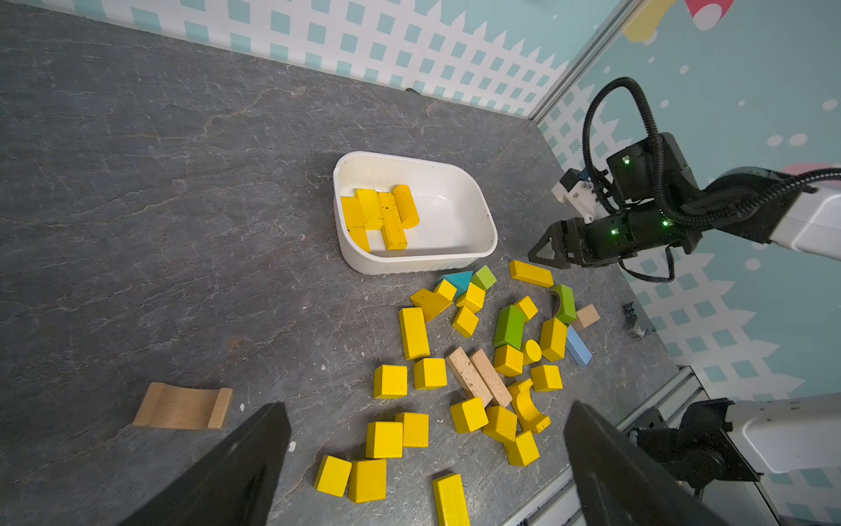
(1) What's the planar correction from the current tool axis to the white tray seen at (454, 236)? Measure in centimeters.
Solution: To center the white tray seen at (454, 236) on the tool axis, the gripper moves 5.3 centimeters to the right and 11.3 centimeters down.
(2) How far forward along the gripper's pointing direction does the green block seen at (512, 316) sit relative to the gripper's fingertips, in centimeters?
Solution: Roughly 30.0 centimeters ahead of the tips.
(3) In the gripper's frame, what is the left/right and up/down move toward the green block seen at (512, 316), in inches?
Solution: Aligning the claw with the green block seen at (512, 316) in the gripper's frame takes 5.4 inches to the right and 7.6 inches down.
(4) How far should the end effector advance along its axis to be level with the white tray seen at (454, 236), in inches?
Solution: It's 15.9 inches.
